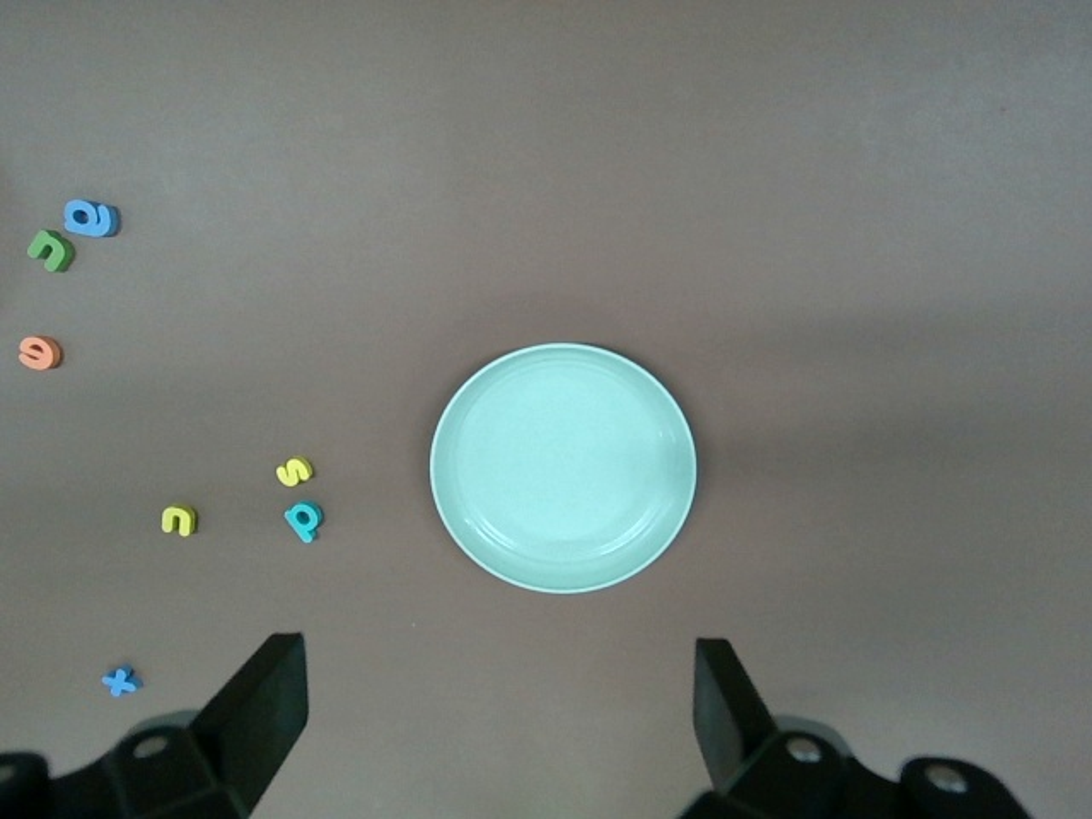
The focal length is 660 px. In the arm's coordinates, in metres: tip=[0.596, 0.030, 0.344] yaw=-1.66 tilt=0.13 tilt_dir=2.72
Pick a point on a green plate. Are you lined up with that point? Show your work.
Green plate: at (563, 464)
Where the gripper would land: (550, 382)
Gap right in the image ≈ 0.009 m
Gap up in the image ≈ -0.065 m
Image right, in the arm's axes = (cos(yaw), sin(yaw)) = (cos(-1.66), sin(-1.66)) = (-0.089, -0.996)
Image up, in the arm's axes = (-sin(yaw), cos(yaw)) = (0.996, -0.089)
Move = gap right * image right + gap up * image up = 0.009 * (-0.089, -0.996) + (-0.065) * (0.996, -0.089) = (-0.066, -0.003) m
Target = tip + move = (0.596, 0.030) + (-0.066, -0.003) = (0.530, 0.027) m
Length of the move = sqrt((-0.066)^2 + (-0.003)^2) = 0.066 m
Lined up (within 0.02 m)? 0.066 >= 0.02, so no
